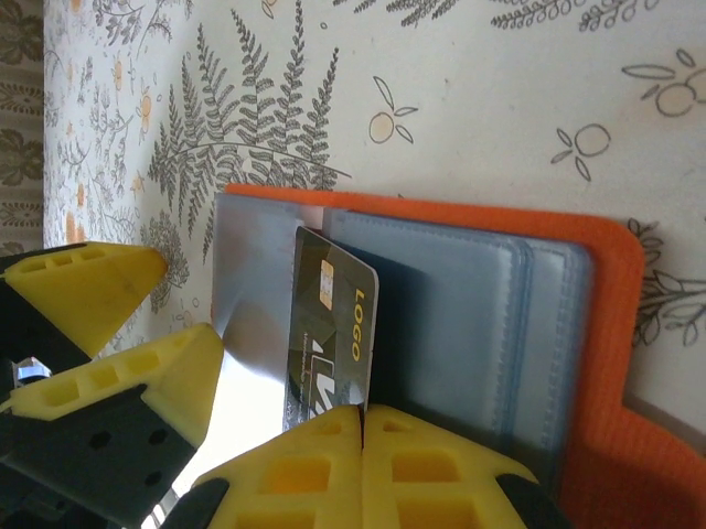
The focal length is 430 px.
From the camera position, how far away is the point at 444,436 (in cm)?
7.5

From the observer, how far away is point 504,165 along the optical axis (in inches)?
3.47

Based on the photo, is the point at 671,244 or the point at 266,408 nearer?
the point at 671,244

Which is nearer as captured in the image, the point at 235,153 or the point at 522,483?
the point at 522,483

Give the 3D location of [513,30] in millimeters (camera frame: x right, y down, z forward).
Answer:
(31, -47, 85)

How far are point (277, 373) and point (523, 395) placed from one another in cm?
8.7

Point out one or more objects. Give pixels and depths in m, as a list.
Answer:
- dark card [328, 330]: 0.108 m

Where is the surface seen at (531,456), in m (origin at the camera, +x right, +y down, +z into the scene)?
(0.032, 0.035, 0.077)

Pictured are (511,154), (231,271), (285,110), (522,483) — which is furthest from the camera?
(231,271)

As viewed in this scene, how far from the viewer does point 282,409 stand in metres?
0.14

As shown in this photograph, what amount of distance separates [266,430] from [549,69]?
139mm

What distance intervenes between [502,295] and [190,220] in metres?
0.16

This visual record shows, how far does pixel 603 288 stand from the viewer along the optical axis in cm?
7.1

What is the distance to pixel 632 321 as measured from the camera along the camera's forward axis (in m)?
0.07

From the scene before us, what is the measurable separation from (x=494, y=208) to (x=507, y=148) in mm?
13

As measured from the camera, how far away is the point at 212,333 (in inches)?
6.33

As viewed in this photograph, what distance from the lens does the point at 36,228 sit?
560mm

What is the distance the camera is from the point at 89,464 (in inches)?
4.92
